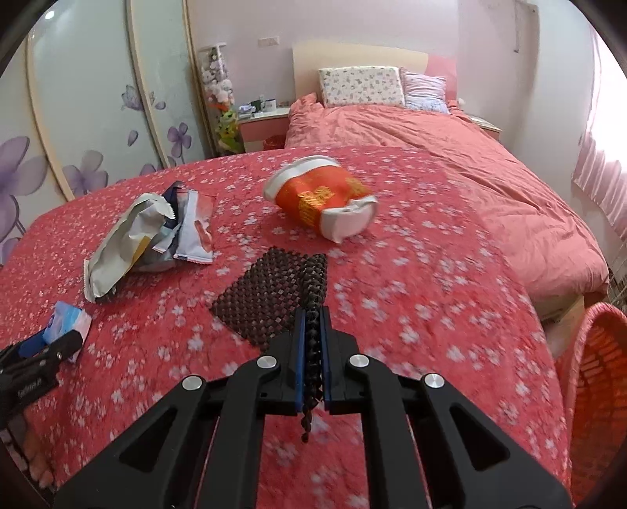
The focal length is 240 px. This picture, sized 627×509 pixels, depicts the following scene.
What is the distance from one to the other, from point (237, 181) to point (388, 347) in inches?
10.41

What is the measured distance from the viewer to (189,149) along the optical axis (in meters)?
1.63

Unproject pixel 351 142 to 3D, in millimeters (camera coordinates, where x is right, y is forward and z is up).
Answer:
(171, 1002, 509)

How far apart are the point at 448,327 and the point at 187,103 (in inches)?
85.61

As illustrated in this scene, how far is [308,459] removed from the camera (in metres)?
0.09

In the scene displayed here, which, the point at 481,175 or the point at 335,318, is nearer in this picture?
the point at 335,318

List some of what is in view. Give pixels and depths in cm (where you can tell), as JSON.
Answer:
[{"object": "crushed orange paper cup", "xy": [321, 204], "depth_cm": 19.0}, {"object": "dark brown mesh mat", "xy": [270, 290]}, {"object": "orange basket", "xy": [600, 376]}, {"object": "red flowered bed cover", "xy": [431, 282], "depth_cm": 16.9}]

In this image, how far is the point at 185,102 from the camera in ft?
4.75

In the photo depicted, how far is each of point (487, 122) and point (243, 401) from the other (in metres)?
2.82

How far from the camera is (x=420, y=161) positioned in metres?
0.32

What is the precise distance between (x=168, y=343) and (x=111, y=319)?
0.258 feet

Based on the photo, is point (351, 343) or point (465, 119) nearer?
point (351, 343)

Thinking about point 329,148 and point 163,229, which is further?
point 329,148

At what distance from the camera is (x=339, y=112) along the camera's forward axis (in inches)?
55.30

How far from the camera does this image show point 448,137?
113.0 cm

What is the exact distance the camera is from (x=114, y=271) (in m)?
0.16

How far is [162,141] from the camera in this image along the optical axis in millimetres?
1249

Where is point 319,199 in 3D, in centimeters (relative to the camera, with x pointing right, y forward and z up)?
(0.5, 19.2, 4.5)
